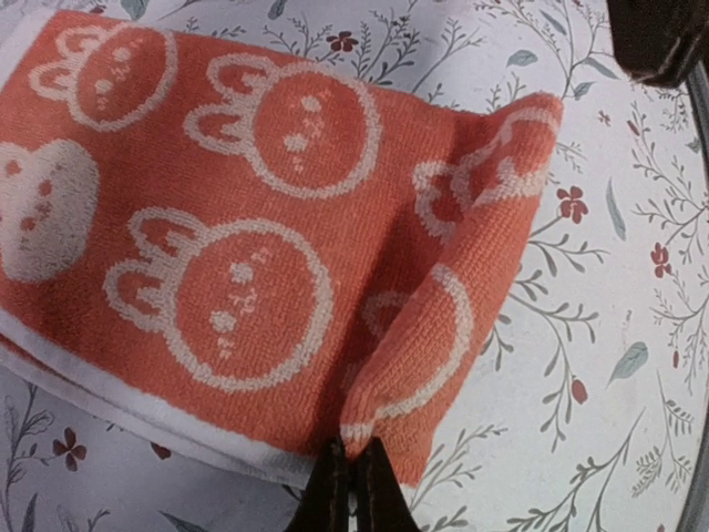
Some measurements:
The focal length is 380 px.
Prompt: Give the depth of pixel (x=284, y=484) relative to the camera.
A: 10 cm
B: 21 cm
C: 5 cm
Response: A

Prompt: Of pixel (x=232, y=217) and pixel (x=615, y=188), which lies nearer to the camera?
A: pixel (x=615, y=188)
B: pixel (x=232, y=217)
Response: B

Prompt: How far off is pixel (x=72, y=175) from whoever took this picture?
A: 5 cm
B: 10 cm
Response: B

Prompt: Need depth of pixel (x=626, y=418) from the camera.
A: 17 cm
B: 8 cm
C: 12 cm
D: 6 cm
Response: C

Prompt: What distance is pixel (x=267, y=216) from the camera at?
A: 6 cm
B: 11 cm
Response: B

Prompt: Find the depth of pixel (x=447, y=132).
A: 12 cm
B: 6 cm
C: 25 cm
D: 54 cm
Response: A

